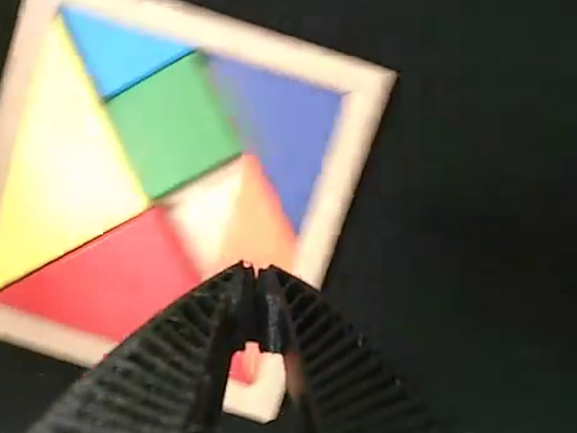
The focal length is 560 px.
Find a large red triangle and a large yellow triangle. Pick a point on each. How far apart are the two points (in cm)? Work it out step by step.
Large red triangle: at (104, 282), depth ≈ 19.1 cm
Large yellow triangle: at (67, 191), depth ≈ 18.8 cm
Difference across the image ≈ 3.3 cm
Depth difference = 19.1 − 18.8 = 0.3 cm
Total distance = √(difference across the image² + depth difference²) = √(3.3² + 0.3²) = 3.3 cm
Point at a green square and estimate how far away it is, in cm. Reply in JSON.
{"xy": [171, 140], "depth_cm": 18.4}
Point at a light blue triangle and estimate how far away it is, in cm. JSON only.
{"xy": [122, 47], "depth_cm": 18.3}
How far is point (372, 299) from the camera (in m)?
0.189
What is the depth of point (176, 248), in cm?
19.0
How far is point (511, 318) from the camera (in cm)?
18.7
